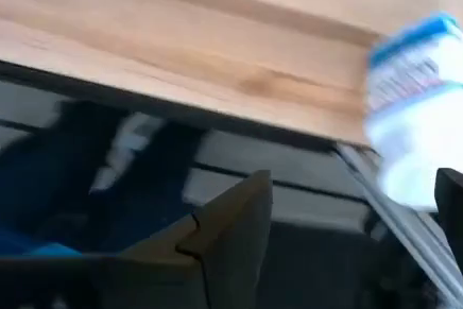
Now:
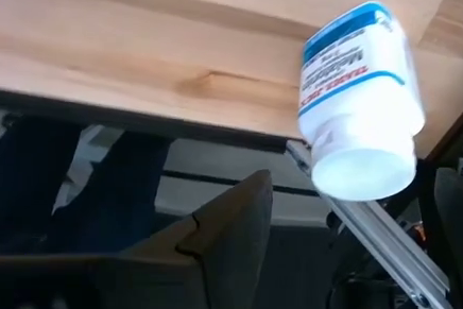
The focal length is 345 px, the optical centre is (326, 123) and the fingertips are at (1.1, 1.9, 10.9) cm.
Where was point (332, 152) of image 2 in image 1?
[402, 159]
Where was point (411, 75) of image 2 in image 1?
out of view
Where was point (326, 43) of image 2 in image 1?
[396, 51]
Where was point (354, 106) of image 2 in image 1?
[424, 116]
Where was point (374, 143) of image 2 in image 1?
[441, 153]
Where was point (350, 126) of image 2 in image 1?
[419, 135]
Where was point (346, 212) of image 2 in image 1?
[395, 220]
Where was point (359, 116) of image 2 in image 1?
[429, 126]
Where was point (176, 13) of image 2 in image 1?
[250, 16]
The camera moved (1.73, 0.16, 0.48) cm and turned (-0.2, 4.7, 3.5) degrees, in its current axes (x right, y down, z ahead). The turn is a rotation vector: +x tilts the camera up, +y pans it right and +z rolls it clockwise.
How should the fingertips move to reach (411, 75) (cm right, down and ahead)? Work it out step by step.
Match in image 1: out of view, so can't triangulate
Estimated depth ≈ 14.8 cm
Right of the camera = (x − centre x) × depth / focal length = (411 − 326) × 14.8 / 345 = 3.6 cm
Down from the camera = (y − centre y) × depth / focal length = (75 − 123) × 14.8 / 345 = -2.1 cm
From the fingertips = (right, down, depth) − fingertips = (3.6, -2.1, 14.8) − (1.1, 1.9, 10.9) = (2.5, -4.0, 3.9) cm
Between the fingers? no
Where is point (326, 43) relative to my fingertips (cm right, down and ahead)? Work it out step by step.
Match in image 1: (396, 51)
Lens distortion: small
Without the rotation = (396, 51) rotated by (0.2, -4.7, -3.5) degrees = (363, 47)
Parallax in x = 363 − 326 = 37 px
Pixels from centre = 363 − 326 = 37 px
Depth = (focal length × move right − pixels from centre × move ahead) / parallax = (345 × 1.73 − 37 × 0.48) / 37 = (596.85 − 17.76) / 37 = 579.09 / 37 = 15.7 cm
Right of the camera = (x − centre x) × depth / focal length = (326 − 326) × 15.7 / 345 = 0.0 cm
Down from the camera = (y − centre y) × depth / focal length = (43 − 123) × 15.7 / 345 = -3.6 cm
From the fingertips = (right, down, depth) − fingertips = (0.0, -3.6, 15.7) − (1.1, 1.9, 10.9) = (-1.1, -5.5, 4.8) cm
Between the fingers? no
